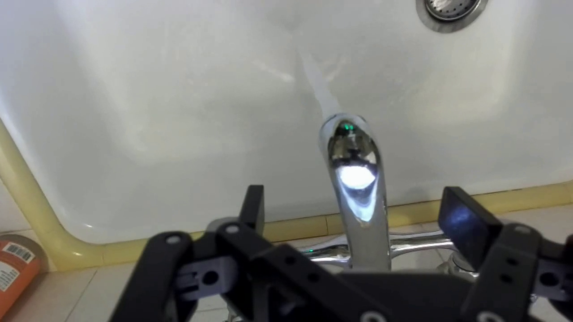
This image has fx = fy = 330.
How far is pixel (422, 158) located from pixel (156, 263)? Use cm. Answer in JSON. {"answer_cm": 49.3}
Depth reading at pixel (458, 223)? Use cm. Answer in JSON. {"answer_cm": 14.2}
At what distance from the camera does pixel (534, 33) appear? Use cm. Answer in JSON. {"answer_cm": 48.6}
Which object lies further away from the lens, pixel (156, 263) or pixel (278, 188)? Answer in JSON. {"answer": "pixel (278, 188)"}
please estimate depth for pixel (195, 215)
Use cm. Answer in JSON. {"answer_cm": 47.4}
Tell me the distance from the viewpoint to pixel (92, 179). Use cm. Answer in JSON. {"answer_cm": 48.2}
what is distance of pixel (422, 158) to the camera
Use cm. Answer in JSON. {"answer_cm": 52.0}
